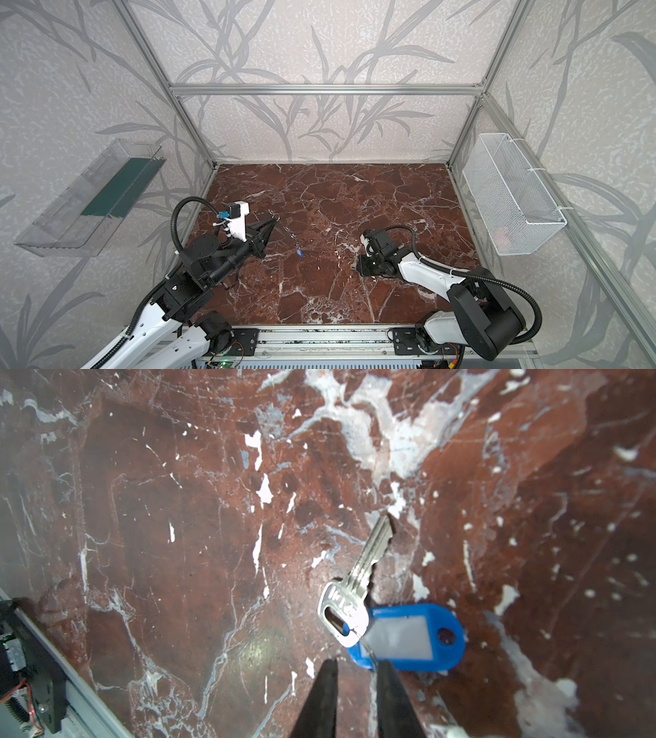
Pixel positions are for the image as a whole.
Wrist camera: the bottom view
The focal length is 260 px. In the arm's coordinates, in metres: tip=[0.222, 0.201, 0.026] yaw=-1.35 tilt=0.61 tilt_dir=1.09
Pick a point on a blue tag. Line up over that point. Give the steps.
Blue tag: pixel (410, 638)
Where the gripper would land: (367, 650)
Error right in the picture ≈ 0.017 m
Error up in the picture ≈ 0.008 m
Picture right, in the arm's axes = (cos(yaw), sin(yaw)) = (cos(-1.35), sin(-1.35)) = (0.219, -0.976)
Picture up, in the arm's axes = (-sin(yaw), cos(yaw)) = (0.976, 0.219)
Move = error right * picture right + error up * picture up = 0.017 * (0.219, -0.976) + 0.008 * (0.976, 0.219) = (0.012, -0.015) m
Goal = tip + move = (0.222, 0.201) + (0.012, -0.015) = (0.234, 0.186) m
Length of the move = sqrt(0.012^2 + (-0.015)^2) = 0.019 m
Lined up already (within 0.02 m)? 0.019 < 0.02, so yes
